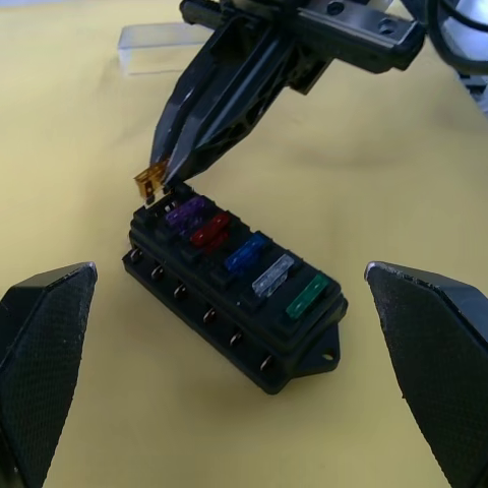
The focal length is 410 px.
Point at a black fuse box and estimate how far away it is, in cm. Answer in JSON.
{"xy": [280, 336], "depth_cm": 14.3}
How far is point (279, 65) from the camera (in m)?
0.151
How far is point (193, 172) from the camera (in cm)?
16.8
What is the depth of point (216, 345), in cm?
16.3
